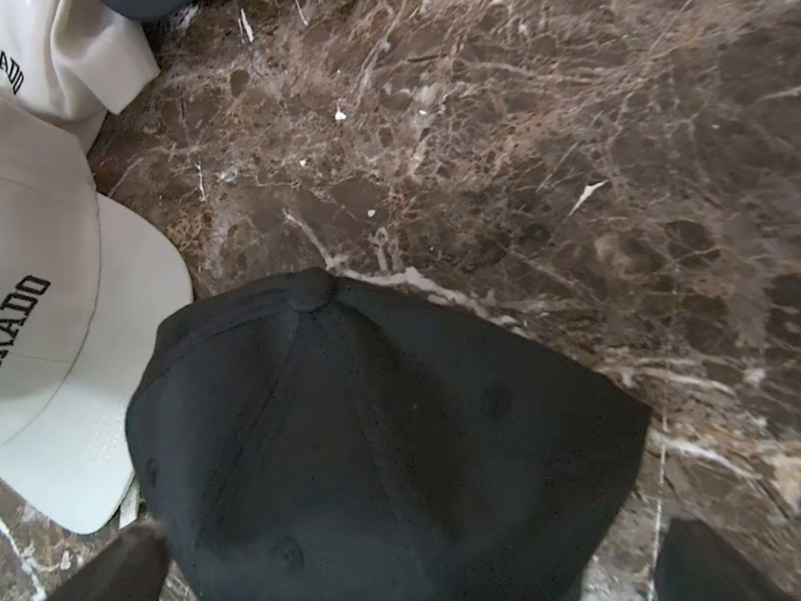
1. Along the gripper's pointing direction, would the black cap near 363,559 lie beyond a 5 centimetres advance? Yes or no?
no
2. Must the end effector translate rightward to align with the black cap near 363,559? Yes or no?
no
